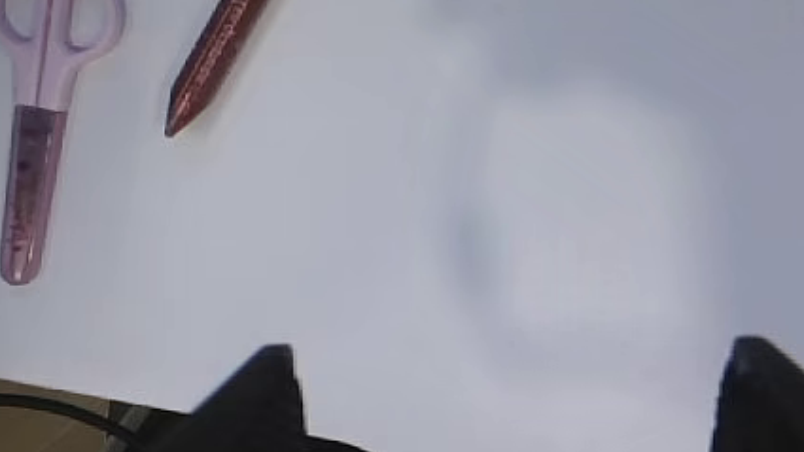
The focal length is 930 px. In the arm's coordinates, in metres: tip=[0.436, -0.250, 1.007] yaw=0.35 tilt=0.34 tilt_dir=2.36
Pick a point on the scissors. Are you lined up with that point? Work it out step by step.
Scissors: at (44, 52)
Spot straight below the gripper: (582, 175)
Offset right in the image ≈ -0.204 m
Offset up in the image ≈ 0.042 m
Image right, in the arm's axes = (cos(yaw), sin(yaw)) = (cos(0.35), sin(0.35)) = (0.939, 0.343)
Image up, in the arm's axes = (-sin(yaw), cos(yaw)) = (-0.343, 0.939)
Move = offset right × image right + offset up × image up = -0.204 × (0.939, 0.343) + 0.042 × (-0.343, 0.939) = (-0.206, -0.031) m
New position = tip + move = (0.436, -0.250) + (-0.206, -0.031) = (0.230, -0.281) m
Length of the move = √((-0.206)² + (-0.031)²) = 0.208 m
Lined up (within 0.02 m)? 0.208 ≥ 0.02, so no
